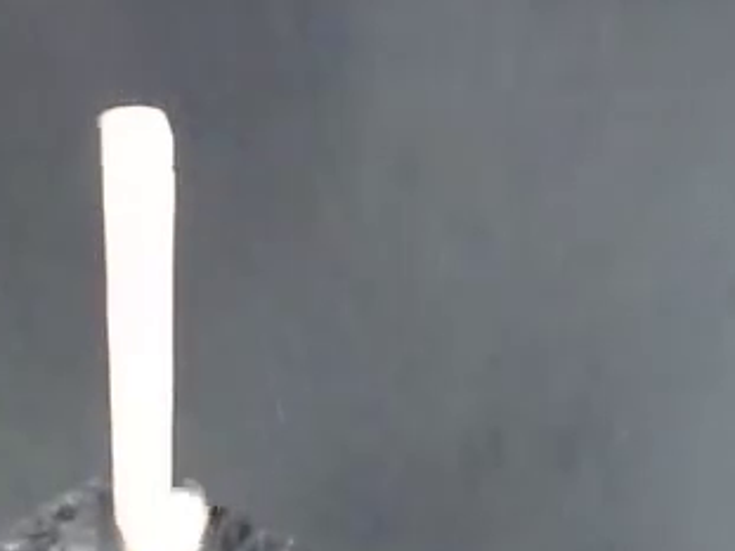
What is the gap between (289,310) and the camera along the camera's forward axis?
22.2 centimetres

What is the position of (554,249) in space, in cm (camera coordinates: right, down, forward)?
(4.1, -0.5, 24.4)

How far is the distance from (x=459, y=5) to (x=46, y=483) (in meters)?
0.128

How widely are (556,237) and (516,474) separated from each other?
55mm

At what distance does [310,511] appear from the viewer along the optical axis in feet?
0.757

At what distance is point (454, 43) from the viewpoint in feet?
0.746

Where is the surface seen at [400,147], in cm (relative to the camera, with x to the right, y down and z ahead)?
(0.7, -2.6, 22.6)

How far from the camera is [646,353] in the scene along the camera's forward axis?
0.844 feet

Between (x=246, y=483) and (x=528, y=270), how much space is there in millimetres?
78

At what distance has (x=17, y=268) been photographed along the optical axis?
0.200 m

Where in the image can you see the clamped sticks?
(140,299)

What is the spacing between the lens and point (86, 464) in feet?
0.687

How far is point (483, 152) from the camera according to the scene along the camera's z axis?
0.234 m

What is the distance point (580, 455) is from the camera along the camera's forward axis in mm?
255

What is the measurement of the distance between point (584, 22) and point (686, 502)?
11.8 cm
